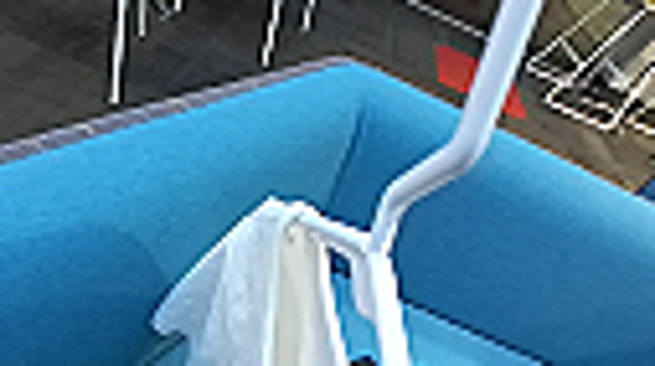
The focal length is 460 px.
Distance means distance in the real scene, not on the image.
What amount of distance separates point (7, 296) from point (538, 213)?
0.713 m

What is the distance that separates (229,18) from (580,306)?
2.269m

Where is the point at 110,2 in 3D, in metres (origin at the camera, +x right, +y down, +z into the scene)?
(-1.036, -0.865, 2.135)

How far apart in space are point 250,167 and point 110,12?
6.375ft

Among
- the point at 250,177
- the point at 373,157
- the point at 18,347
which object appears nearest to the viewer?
the point at 18,347

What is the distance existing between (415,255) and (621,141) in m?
3.360

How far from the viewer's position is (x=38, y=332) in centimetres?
39.9

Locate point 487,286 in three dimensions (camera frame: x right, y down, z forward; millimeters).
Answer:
(278, 181, 830)

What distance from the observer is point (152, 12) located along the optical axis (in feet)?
7.309

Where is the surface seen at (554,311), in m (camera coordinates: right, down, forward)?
(0.392, 0.224, 0.832)

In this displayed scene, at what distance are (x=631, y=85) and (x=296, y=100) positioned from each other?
393.6 centimetres

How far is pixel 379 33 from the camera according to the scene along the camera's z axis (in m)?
3.222

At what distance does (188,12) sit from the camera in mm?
2376

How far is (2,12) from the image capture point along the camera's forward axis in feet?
5.811

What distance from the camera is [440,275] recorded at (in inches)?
32.94

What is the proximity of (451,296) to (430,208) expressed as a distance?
0.187 m

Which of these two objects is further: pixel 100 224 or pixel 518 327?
pixel 518 327

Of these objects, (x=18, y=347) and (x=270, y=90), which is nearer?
(x=18, y=347)

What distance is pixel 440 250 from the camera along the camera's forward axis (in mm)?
811

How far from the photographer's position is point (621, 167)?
10.457 feet

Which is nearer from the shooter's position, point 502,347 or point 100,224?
point 100,224

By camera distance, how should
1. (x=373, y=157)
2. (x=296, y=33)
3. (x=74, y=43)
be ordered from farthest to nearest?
(x=296, y=33) → (x=74, y=43) → (x=373, y=157)

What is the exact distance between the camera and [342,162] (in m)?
0.755
